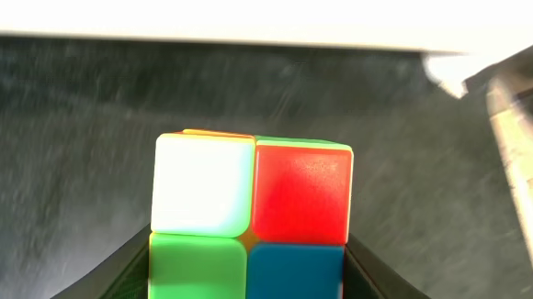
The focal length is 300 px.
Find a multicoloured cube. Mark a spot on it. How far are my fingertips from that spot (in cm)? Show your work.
Where the fingertips would meet: at (247, 229), depth ≈ 9.9 cm
Multicoloured cube: at (251, 193), depth ≈ 7.7 cm
Forward = object depth - fingertip depth = 7.7 - 9.9 = -2.2 cm
Right of the fingertips ≈ 0.1 cm
Down from the fingertips ≈ -1.6 cm
Straight-line distance = sqrt(forward^2 + right^2 + down^2) = sqrt((-2.2)^2 + 0.1^2 + (-1.6)^2) = 2.7 cm
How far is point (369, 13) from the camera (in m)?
0.220
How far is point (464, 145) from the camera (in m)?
0.307
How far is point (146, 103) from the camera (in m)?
0.268
